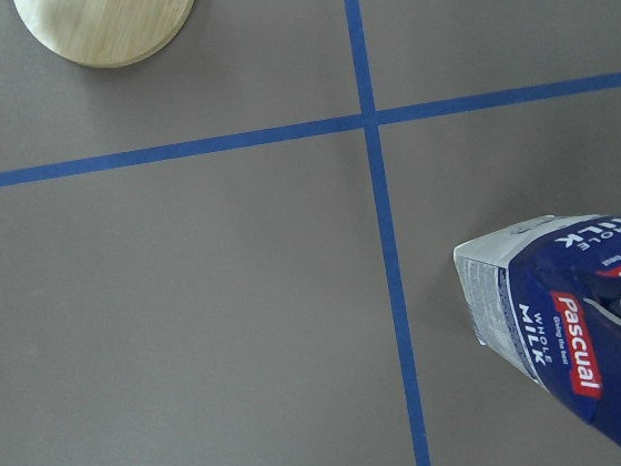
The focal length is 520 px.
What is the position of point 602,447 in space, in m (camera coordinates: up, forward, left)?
(-0.151, 0.354, -0.206)

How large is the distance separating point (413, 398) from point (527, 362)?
4.81 inches

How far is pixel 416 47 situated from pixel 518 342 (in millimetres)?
212

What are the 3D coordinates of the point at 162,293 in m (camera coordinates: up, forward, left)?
(-0.043, 0.366, 0.104)

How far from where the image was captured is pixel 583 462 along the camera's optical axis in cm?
35.5

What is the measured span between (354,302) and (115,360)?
17.4 centimetres

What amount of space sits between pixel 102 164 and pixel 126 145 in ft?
0.071

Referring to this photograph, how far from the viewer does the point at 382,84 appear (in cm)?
35.9

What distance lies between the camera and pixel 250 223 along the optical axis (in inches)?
14.30

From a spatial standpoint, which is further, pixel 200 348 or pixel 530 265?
pixel 200 348

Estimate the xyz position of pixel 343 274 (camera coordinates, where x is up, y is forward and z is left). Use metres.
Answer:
(-0.029, 0.361, -0.023)

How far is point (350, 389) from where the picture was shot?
36.1 cm

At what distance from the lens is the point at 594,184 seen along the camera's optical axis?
35.3 centimetres

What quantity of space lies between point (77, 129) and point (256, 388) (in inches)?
8.74

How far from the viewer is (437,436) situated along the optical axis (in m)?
0.359

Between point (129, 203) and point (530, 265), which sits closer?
point (530, 265)

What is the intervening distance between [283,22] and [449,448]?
0.320 m

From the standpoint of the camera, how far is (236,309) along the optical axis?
1.195 ft

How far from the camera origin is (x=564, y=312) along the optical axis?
215mm

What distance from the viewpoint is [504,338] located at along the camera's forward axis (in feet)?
0.925
